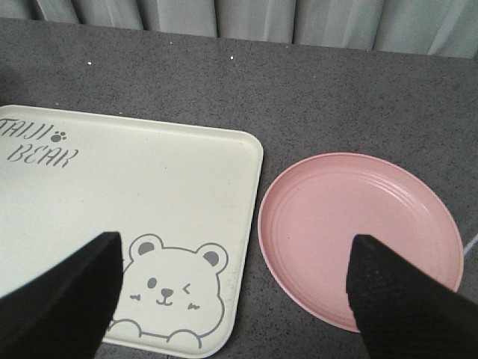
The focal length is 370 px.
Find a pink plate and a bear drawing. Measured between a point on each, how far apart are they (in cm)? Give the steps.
Pink plate: pixel (332, 197), depth: about 42.4 cm
Bear drawing: pixel (169, 298), depth: about 36.0 cm
Difference in the image plane: about 19.7 cm
Depth difference = 42.4 - 36.0 = 6.4 cm
Straight-line distance = sqrt(difference in the image plane^2 + depth difference^2) = sqrt(19.7^2 + 6.4^2) = 20.7 cm
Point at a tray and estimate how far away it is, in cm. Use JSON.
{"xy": [173, 186], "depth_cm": 43.9}
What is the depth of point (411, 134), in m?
0.49
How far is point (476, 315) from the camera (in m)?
0.08
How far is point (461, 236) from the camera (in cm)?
40.1
